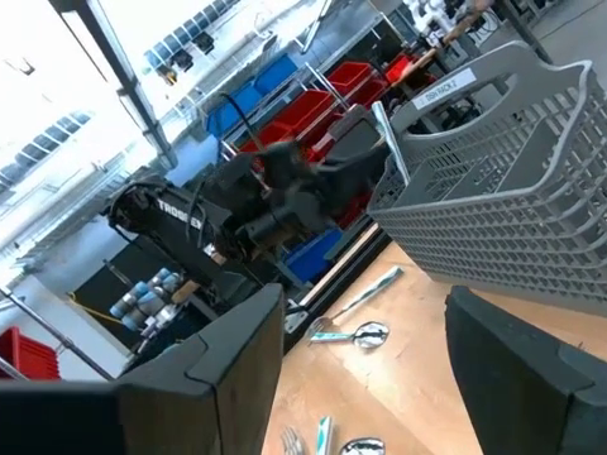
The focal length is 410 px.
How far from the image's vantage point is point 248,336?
0.239 ft

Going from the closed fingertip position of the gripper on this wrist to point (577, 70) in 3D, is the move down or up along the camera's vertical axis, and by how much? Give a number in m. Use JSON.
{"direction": "up", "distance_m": 0.125}

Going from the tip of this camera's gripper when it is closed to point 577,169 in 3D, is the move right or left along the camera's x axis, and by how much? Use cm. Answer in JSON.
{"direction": "right", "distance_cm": 15.5}

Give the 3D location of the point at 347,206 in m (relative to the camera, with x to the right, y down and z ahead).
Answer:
(0.052, -0.025, 0.484)

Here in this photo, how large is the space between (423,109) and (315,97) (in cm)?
365.7

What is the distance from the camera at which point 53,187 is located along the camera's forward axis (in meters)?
4.49

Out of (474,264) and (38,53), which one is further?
(38,53)

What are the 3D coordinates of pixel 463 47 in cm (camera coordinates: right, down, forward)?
(137.5, -154.5, 343.6)

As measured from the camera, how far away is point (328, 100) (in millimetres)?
3906

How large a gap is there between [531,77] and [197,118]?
193.66 inches

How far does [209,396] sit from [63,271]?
17.239 feet

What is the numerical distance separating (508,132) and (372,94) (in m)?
3.89

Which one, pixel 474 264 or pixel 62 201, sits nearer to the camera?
pixel 474 264

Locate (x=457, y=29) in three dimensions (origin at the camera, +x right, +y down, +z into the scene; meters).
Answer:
(1.304, -1.676, 3.394)

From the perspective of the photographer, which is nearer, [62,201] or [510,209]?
[510,209]

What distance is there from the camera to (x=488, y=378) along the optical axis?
0.08 metres

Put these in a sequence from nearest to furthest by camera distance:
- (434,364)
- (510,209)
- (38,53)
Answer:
(510,209), (434,364), (38,53)

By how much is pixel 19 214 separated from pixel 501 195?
5006mm

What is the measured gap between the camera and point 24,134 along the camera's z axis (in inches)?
152.78

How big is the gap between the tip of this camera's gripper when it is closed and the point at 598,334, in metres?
0.28

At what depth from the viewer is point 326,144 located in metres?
3.84

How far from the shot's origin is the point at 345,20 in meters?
4.90

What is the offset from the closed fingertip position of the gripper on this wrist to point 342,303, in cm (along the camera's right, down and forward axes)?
(5.4, 12.0, 63.6)

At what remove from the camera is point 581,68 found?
26.0 cm

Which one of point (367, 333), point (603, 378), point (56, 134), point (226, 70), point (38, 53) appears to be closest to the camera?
point (603, 378)

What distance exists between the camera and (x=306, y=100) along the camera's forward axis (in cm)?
391.4

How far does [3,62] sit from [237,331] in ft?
13.40
